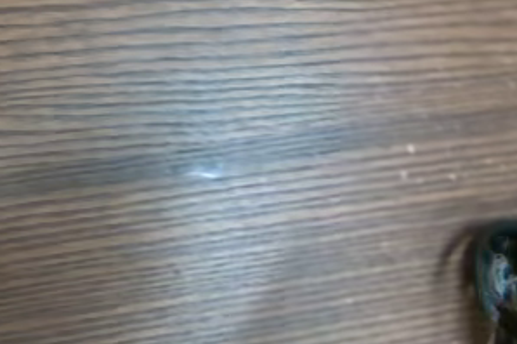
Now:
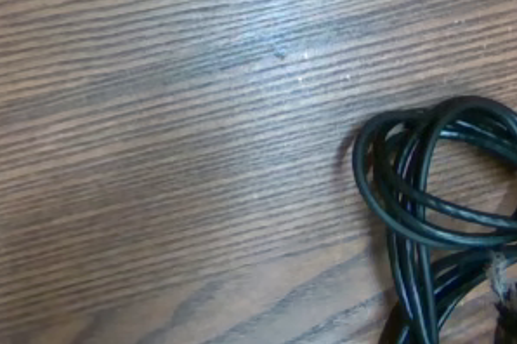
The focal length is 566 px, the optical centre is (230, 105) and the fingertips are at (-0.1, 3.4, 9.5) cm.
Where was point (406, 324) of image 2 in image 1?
out of view
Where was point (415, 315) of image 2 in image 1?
out of view
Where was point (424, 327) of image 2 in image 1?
out of view
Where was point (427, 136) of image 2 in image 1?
out of view
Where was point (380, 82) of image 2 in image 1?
[485, 187]
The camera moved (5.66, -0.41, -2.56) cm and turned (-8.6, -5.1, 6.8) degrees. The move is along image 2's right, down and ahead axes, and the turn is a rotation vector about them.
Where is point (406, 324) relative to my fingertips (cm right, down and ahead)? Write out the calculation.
In image 1: out of view, so can't triangulate
Depth by eye ≈ 21.7 cm
Right of the camera = (x - centre x) × depth / focal length = (406 - 230) × 21.7 / 566 = 6.7 cm
Down from the camera = (y - centre y) × depth / focal length = (324 - 105) × 21.7 / 566 = 8.4 cm
From the fingertips = (right, down, depth) - fingertips = (6.7, 8.4, 21.7) - (-0.1, 3.4, 9.5) = (6.8, 5.0, 12.2) cm
Between the fingers? no
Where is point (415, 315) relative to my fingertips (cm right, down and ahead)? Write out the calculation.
In image 1: out of view, so can't triangulate
Depth by eye ≈ 21.0 cm
Right of the camera = (x - centre x) × depth / focal length = (415 - 230) × 21.0 / 566 = 6.9 cm
Down from the camera = (y - centre y) × depth / focal length = (315 - 105) × 21.0 / 566 = 7.8 cm
From the fingertips = (right, down, depth) - fingertips = (6.9, 7.8, 21.0) - (-0.1, 3.4, 9.5) = (7.0, 4.4, 11.5) cm
Between the fingers? no
